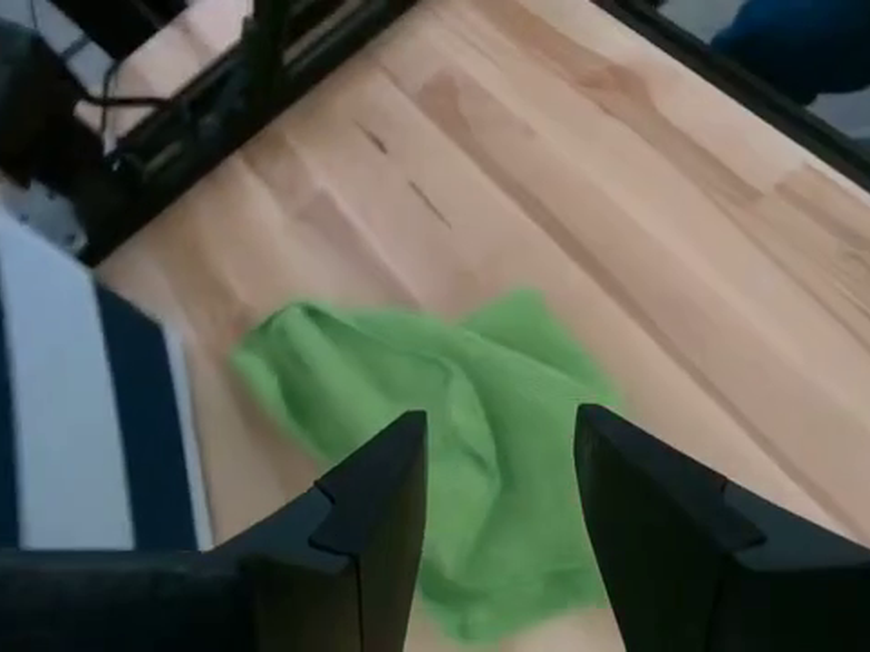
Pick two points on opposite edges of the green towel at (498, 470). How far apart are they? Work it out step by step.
Actual size ≈ 19.3 cm
Edge pixels: (368, 309), (603, 599)
Apparent size = √((603 − 368)² + (599 − 309)²) = 373 px
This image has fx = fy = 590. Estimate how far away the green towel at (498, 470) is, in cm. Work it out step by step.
Depth = focal length × actual size / apparent size = 590 × 19.3 / 373 = 30.5 cm
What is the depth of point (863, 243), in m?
0.308
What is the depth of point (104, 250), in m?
0.444
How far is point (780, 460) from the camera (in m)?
0.285
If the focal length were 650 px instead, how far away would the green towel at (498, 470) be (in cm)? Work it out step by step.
Depth = focal length × actual size / apparent size = 650 × 19.3 / 373 = 33.6 cm
